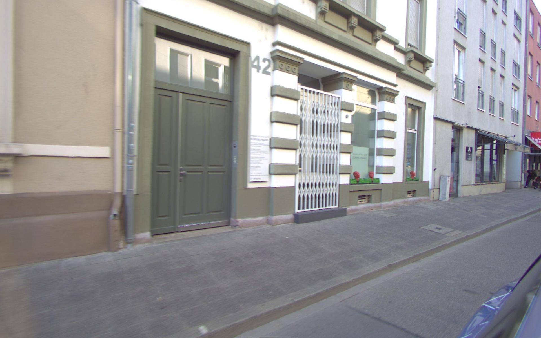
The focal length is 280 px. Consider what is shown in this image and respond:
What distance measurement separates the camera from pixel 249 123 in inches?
219

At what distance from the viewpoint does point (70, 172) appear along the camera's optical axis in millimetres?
3881

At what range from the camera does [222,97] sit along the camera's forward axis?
17.9ft

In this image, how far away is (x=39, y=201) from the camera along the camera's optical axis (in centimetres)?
364

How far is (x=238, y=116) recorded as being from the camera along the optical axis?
18.0 ft

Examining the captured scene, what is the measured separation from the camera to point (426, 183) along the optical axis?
414 inches

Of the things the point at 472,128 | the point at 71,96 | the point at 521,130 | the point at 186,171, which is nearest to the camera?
the point at 71,96

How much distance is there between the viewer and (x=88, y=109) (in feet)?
13.1

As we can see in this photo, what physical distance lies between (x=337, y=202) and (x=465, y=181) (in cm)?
893

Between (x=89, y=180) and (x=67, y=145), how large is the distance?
54 centimetres

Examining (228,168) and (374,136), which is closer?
(228,168)

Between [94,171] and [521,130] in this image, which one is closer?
[94,171]

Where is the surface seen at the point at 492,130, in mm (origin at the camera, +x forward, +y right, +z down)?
(14389, 11616, -1757)

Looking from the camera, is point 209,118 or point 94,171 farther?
point 209,118

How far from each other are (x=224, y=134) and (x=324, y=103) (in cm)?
269

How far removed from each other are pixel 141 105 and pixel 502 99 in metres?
19.4

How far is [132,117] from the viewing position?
13.6ft

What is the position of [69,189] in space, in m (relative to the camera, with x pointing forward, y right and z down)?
(3.87, -2.73, 0.32)

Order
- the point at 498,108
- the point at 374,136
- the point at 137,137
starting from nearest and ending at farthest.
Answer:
the point at 137,137
the point at 374,136
the point at 498,108

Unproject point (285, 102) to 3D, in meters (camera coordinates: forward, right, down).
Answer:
(6.04, 0.41, -1.32)

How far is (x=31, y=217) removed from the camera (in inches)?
140

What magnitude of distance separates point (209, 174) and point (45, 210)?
2.52 metres

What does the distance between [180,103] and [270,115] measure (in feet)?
6.23
